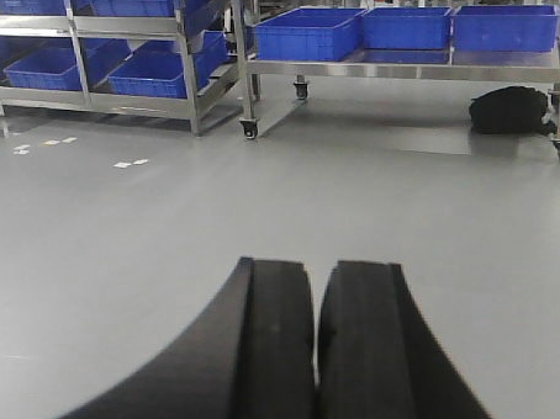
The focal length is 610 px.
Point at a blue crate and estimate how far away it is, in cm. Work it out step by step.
Location: (505, 28)
Edges: (506, 6), (506, 51)
Apparent size = 51 − 6 = 45 px
Real size ≈ 20.0 cm
Distance = focal length × real size ÷ apparent size = 610 × 20.0 ÷ 45 = 271.1 cm
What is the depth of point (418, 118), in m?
3.020
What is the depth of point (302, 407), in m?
0.080
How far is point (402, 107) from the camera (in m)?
3.203
